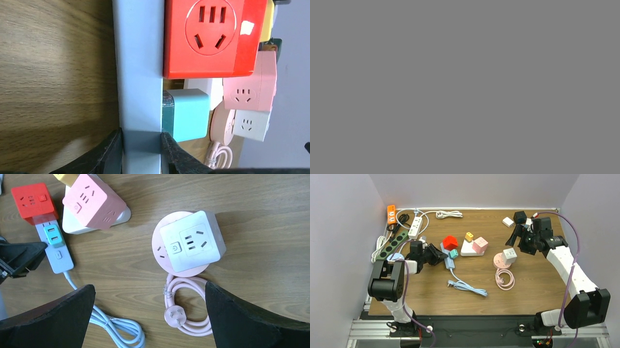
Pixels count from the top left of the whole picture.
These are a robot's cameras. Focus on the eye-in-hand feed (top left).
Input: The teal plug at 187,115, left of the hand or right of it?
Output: right
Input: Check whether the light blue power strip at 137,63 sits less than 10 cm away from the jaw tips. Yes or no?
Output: Yes.
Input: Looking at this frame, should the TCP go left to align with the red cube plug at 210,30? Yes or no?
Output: No.
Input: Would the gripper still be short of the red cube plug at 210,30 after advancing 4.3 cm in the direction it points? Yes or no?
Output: No.
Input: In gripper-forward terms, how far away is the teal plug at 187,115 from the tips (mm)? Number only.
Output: 16
